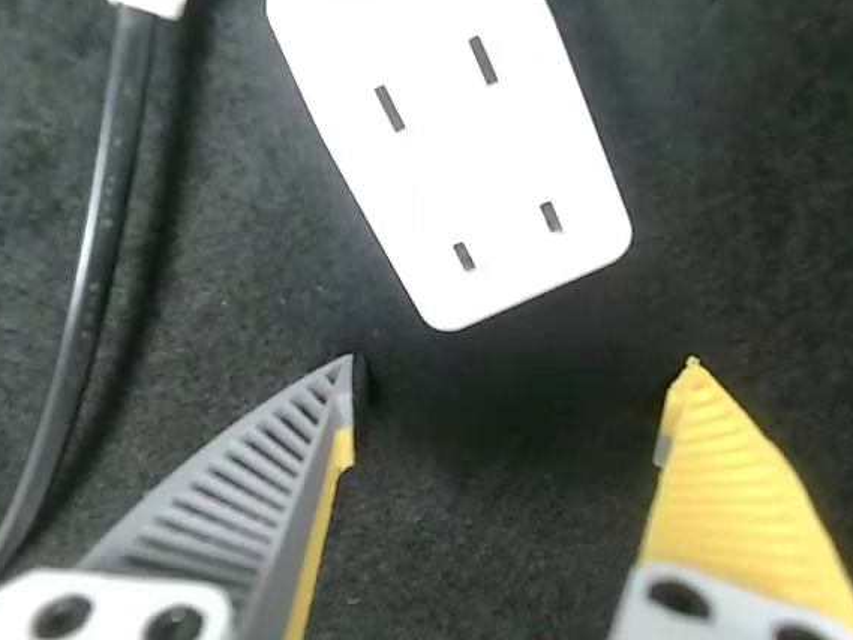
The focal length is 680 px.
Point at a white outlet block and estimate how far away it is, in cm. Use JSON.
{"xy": [450, 129], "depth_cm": 8.0}
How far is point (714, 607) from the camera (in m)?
0.070
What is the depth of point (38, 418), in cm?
12.0
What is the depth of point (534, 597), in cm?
13.5
